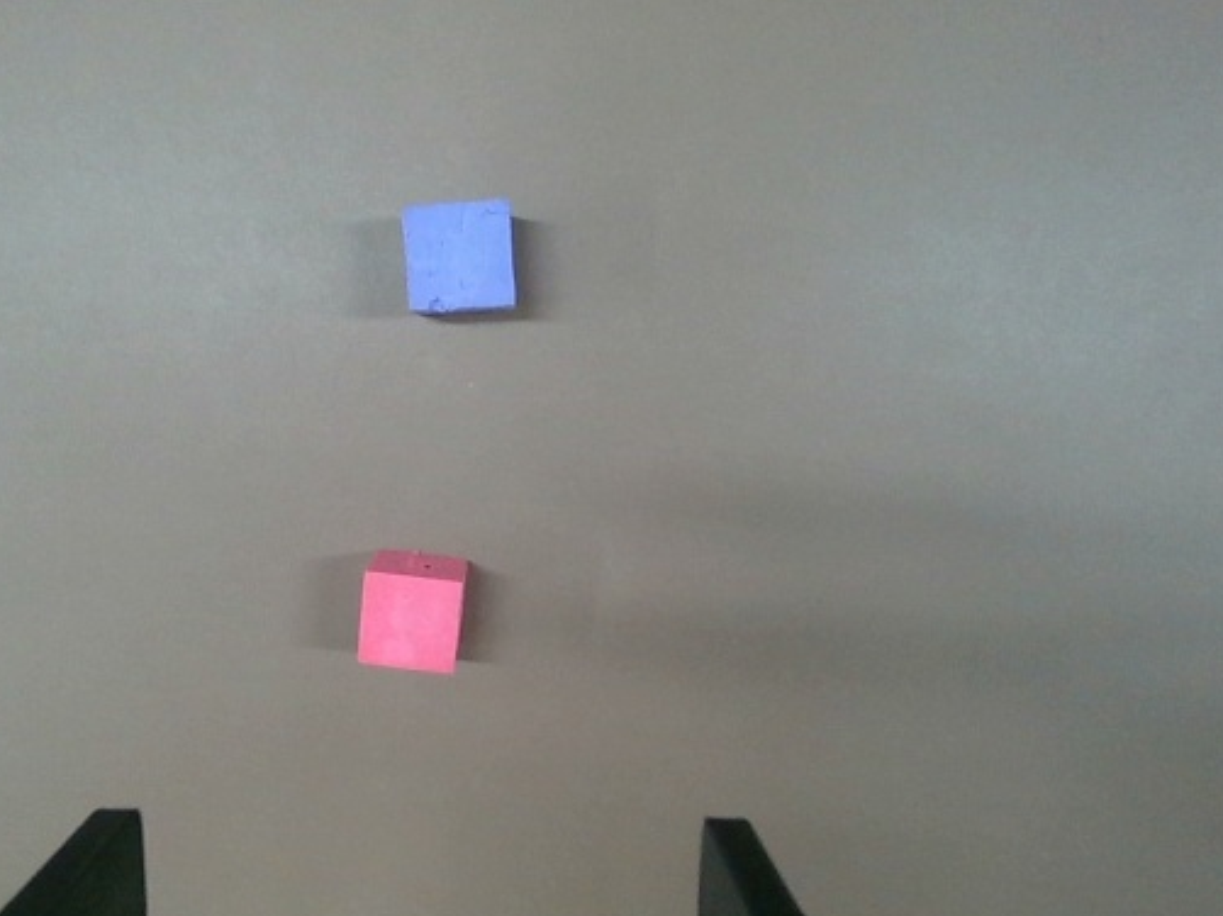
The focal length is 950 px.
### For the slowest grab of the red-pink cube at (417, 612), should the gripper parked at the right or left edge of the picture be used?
Right.

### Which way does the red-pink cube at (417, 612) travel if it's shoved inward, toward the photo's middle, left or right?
Right.

